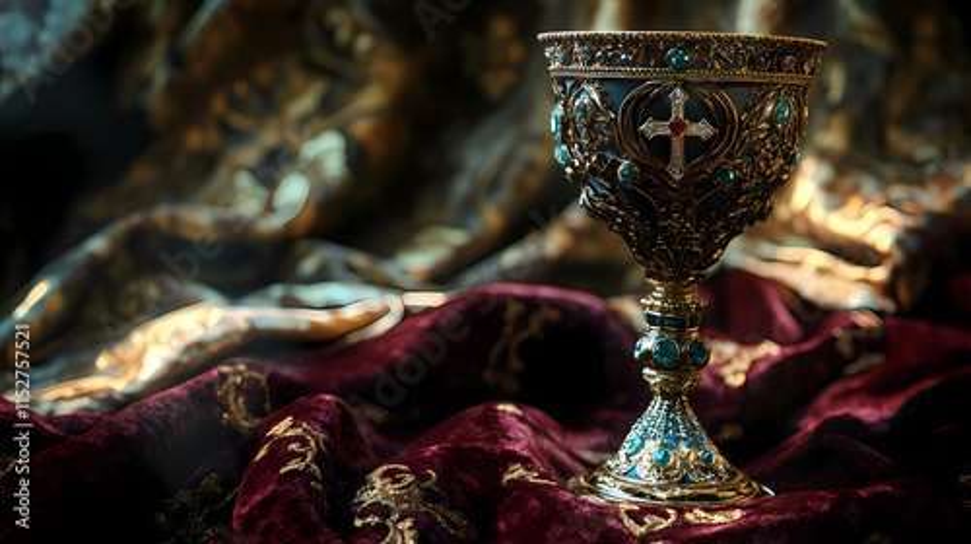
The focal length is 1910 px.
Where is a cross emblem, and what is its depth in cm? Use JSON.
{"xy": [676, 131], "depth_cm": 77.8}
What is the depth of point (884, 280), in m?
1.105
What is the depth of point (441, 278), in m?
1.198
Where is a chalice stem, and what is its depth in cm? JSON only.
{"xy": [669, 420], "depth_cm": 83.8}
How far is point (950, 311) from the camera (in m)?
1.096
